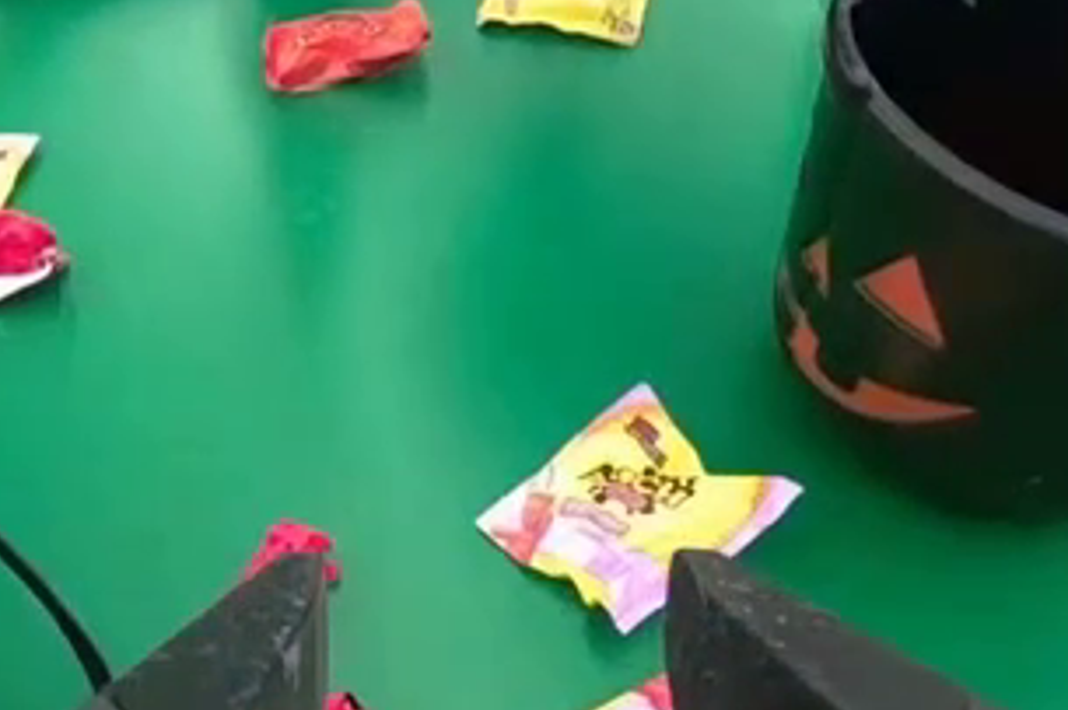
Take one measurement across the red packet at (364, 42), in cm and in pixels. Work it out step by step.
Actual size ~ 7.8 cm
Opposite edges: (267, 62), (428, 30)
Apparent size = sqrt((428 - 267)**2 + (62 - 30)**2) = 164 px
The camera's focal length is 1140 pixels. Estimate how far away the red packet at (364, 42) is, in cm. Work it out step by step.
Distance = focal length * actual size / apparent size = 1140 * 7.8 / 164 = 54.2 cm
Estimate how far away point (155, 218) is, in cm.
47.7
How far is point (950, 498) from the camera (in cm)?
37.6
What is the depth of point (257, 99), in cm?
53.0
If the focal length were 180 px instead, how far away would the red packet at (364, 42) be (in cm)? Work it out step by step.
Distance = focal length * actual size / apparent size = 180 * 7.8 / 164 = 8.6 cm
